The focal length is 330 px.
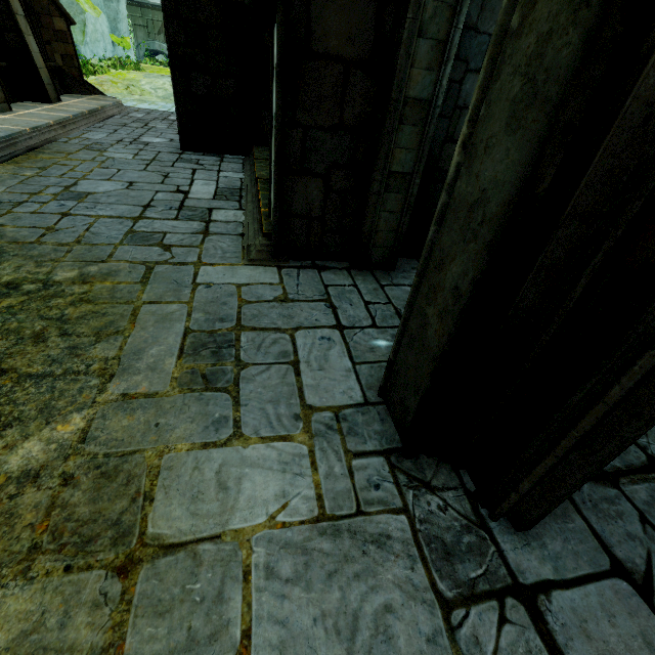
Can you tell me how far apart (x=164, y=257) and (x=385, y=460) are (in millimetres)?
3352

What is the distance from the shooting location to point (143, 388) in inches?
92.2

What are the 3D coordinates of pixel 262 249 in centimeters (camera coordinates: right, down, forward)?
(-81, -98, 408)

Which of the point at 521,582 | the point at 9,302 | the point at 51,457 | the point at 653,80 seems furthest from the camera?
the point at 9,302

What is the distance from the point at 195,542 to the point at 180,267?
295 cm

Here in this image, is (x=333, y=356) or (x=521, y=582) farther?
(x=333, y=356)

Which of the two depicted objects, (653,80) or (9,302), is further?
(9,302)

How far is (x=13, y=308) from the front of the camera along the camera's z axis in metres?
2.85

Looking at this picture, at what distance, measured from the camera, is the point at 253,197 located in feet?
18.5

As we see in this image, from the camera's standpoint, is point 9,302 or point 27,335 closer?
point 27,335

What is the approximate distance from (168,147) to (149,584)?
9.45 m

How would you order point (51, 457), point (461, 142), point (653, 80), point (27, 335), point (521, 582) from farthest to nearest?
point (27, 335) > point (51, 457) > point (521, 582) > point (461, 142) > point (653, 80)

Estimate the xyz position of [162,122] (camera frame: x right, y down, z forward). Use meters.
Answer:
(-5.64, -7.00, 11.17)

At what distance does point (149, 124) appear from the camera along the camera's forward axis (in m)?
10.5

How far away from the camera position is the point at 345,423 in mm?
2334

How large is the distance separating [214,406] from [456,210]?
195cm

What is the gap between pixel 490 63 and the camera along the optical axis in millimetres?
1323

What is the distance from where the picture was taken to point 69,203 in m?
4.80

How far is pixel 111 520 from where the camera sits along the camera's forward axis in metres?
1.68

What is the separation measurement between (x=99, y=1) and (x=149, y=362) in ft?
93.2

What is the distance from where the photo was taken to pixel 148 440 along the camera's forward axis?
6.72 ft

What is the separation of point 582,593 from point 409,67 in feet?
13.2

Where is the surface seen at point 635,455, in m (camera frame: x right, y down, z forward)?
(2.27, 0.95, 2.41)
